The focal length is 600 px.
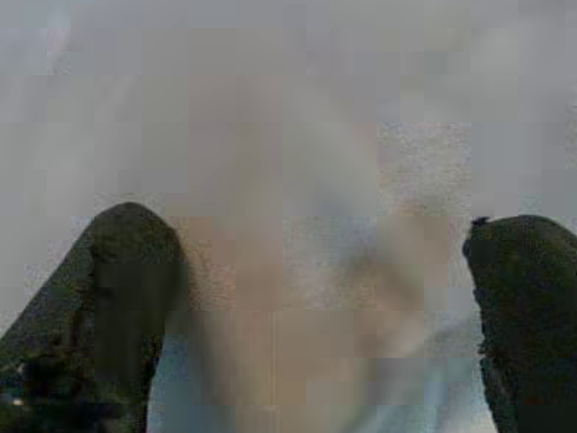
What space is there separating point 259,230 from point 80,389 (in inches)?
2.06

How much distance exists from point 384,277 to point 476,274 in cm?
1.9

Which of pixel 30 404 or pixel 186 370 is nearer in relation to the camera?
pixel 30 404

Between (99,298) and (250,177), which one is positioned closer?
(99,298)

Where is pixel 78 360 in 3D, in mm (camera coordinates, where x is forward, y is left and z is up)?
(65, 22, -15)

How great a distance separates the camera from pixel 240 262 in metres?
0.108

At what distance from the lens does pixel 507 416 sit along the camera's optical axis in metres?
0.077

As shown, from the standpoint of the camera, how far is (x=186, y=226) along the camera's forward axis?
0.367 feet

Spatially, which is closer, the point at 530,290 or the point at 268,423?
the point at 530,290

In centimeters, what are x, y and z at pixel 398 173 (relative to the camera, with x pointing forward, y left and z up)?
(11.6, -2.1, 0.8)

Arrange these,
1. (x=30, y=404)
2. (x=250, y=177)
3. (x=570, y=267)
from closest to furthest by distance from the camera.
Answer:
(x=30, y=404), (x=570, y=267), (x=250, y=177)

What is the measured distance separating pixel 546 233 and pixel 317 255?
3.9 cm

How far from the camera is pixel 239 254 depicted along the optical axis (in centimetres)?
10.8

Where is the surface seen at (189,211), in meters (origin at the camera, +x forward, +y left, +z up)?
(0.113, 0.019, 0.001)

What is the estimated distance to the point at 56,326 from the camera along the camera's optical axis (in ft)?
0.218

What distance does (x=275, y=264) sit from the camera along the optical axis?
10.8 centimetres

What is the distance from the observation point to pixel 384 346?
0.361 ft

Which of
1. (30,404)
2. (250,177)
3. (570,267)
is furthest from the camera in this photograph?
(250,177)

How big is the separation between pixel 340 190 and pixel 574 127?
0.052 meters

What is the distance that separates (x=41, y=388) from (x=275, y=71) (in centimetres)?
8.5

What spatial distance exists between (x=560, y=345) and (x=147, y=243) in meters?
0.057

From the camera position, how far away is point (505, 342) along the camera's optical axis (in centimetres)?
8.1

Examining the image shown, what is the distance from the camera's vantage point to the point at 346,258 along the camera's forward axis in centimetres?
11.0
